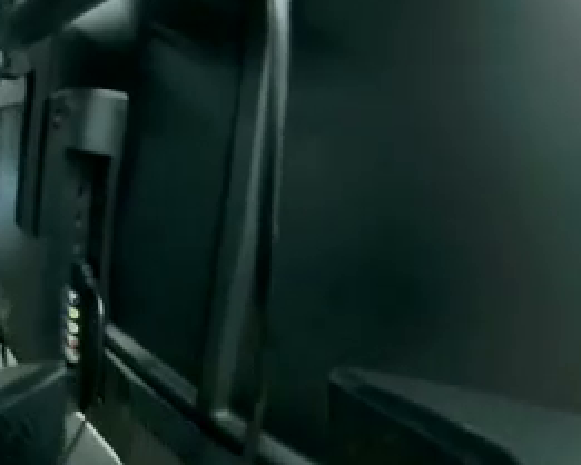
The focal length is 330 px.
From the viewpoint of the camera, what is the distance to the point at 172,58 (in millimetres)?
183

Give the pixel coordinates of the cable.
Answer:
(270, 85)

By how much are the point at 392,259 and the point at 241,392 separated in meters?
0.110

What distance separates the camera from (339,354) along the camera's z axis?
152 millimetres

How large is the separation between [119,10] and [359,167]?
8.61 inches

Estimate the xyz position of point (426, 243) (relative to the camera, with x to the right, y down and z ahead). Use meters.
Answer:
(0.053, 0.005, 0.132)

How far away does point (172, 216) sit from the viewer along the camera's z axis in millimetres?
193

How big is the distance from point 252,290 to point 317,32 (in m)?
0.130

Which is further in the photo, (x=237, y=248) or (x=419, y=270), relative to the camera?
(x=237, y=248)

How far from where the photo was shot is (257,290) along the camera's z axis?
169 mm

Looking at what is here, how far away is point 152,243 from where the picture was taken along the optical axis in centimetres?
20.4

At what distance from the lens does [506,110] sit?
0.114 m

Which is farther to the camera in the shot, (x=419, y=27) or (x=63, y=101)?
(x=63, y=101)

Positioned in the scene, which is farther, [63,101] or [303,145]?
[63,101]

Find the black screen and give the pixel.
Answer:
(559, 85)

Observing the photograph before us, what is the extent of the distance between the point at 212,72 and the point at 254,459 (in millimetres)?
213

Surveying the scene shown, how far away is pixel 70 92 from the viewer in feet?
0.643

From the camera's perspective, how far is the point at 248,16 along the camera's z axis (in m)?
0.155

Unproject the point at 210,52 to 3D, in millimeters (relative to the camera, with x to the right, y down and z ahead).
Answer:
(-41, -102, 169)
